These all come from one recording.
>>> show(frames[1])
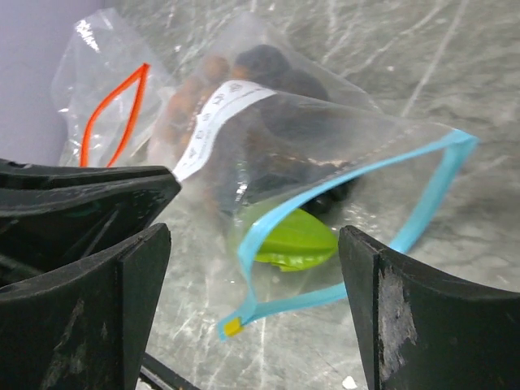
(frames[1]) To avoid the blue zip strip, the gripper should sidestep left.
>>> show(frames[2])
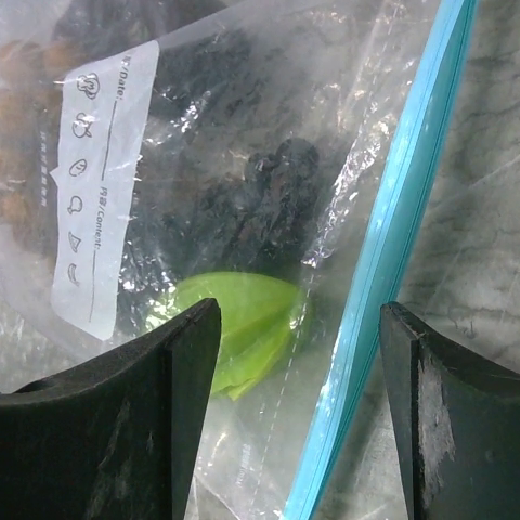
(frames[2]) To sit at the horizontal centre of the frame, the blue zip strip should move left.
